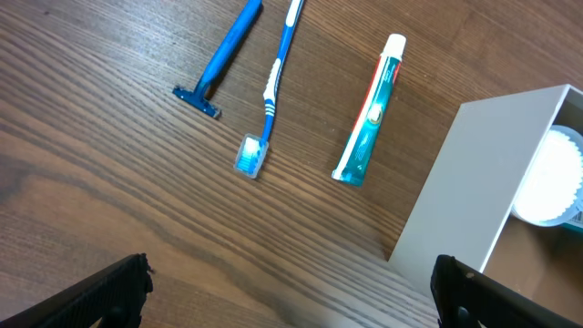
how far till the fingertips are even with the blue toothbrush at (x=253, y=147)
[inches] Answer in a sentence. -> Projected onto the approach axis, the distance from the fingertips to the blue toothbrush at (x=253, y=147) comes to 6.8 inches.
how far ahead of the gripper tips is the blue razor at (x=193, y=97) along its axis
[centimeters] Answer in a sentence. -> Along the tool axis, the blue razor at (x=193, y=97) sits beyond the tool tip by 18.5 centimeters.
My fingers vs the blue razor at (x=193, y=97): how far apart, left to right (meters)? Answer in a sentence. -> The left/right gap between the gripper fingers and the blue razor at (x=193, y=97) measures 0.085 meters to the left.
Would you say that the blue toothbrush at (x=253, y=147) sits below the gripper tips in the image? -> No.
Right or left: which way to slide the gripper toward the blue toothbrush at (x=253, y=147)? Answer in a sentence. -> Relative to the gripper, the blue toothbrush at (x=253, y=147) is on the left.
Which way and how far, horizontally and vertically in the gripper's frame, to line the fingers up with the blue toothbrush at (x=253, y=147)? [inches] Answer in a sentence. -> In the gripper's frame, pointing the fingers straight at the blue toothbrush at (x=253, y=147) calls for a shift of 1.3 inches to the left and 1.2 inches down.
